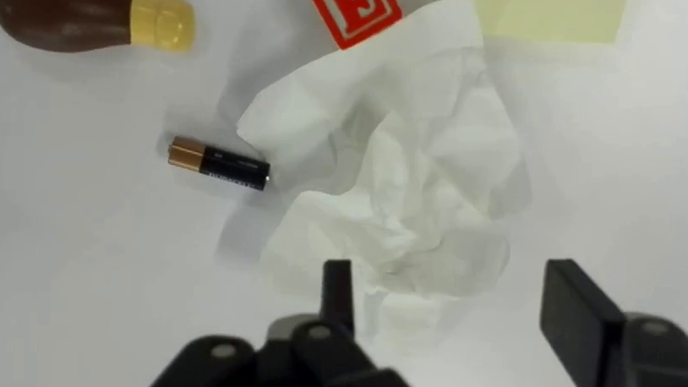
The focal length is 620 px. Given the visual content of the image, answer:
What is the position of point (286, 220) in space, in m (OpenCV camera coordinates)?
(-0.029, 0.014, 0.312)

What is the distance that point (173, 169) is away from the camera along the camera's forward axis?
307mm

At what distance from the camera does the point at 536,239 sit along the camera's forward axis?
334 millimetres

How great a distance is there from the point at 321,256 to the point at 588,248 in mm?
145

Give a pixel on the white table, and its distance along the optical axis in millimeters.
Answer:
(72, 279), 329 millimeters

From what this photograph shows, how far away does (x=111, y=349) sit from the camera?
1.145 feet

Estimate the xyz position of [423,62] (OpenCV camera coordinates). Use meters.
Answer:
(0.036, -0.058, 0.279)

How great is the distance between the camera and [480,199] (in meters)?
0.312

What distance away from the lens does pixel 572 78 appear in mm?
299

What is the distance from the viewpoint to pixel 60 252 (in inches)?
12.70

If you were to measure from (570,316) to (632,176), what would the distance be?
197 millimetres

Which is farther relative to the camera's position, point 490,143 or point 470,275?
point 470,275

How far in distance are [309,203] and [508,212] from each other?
0.333 feet

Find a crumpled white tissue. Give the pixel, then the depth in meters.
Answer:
[419,184], 0.307 meters

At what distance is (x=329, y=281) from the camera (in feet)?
0.493

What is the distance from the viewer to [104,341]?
0.346 metres

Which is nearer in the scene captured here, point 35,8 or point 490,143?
point 35,8

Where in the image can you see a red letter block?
(356, 2)

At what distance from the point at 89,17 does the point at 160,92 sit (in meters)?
0.044

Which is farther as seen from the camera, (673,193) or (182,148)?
(673,193)

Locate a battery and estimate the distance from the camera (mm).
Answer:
(221, 161), 292 mm
